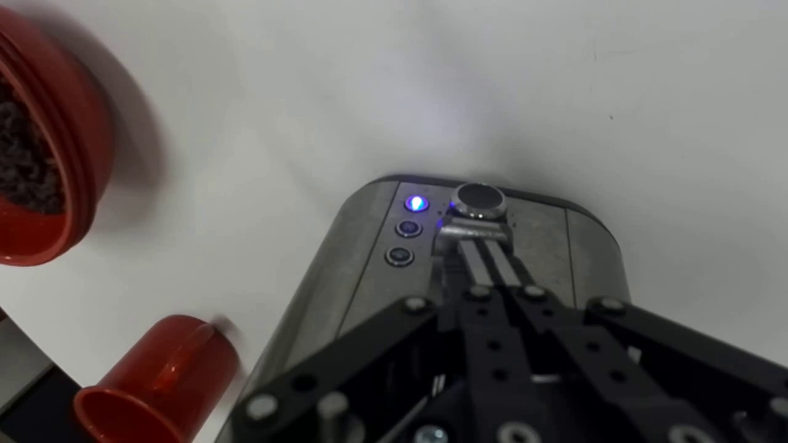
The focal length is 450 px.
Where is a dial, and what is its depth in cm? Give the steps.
Pixel: (478, 198)
Edges: (451, 199), (505, 203)
Span in pixels = sqrt((505 - 451)**2 + (203 - 199)**2) = 54 px
Real span ~ 2.2 cm
Depth = focal length * real span / span in pixels = 450 * 2.2 / 54 = 18.3 cm
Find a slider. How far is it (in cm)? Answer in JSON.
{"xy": [473, 231], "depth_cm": 17.4}
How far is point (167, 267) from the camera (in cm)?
35.2
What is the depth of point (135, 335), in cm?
41.4
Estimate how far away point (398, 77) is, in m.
0.23
